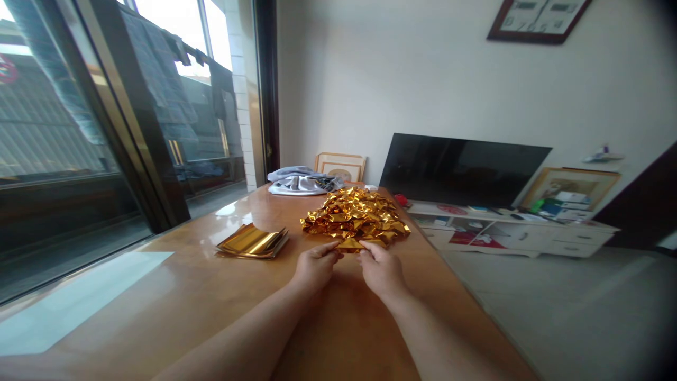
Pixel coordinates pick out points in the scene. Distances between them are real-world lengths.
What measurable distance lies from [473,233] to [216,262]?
2.233m

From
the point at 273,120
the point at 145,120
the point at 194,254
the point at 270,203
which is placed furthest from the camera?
the point at 270,203

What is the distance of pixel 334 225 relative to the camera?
1.750ft

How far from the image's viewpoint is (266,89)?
1.166 meters

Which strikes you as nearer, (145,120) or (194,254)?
(194,254)

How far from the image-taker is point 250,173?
155.8 cm

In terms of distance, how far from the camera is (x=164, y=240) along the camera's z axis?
48.1 centimetres

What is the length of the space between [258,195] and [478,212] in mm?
2065

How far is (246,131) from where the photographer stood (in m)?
1.352

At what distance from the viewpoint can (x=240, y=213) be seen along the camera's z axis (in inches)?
101.04

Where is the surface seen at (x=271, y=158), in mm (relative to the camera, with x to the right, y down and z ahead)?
(-586, -418, 1442)

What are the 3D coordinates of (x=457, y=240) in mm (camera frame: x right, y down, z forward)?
(1132, 577, 1630)

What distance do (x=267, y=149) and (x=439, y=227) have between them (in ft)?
5.716

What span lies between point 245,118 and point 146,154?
3.050 ft

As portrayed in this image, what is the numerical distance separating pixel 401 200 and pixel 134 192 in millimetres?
1592

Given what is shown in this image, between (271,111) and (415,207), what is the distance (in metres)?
1.572

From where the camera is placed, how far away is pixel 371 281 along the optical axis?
0.945 feet

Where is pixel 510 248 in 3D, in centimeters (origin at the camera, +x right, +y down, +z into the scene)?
(165.2, 67.8, 163.8)

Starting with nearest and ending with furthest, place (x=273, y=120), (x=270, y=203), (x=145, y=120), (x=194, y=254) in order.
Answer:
(x=194, y=254) → (x=145, y=120) → (x=273, y=120) → (x=270, y=203)

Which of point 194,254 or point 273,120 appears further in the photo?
point 273,120

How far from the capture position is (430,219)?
1.615m

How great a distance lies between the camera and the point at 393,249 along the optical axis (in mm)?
532
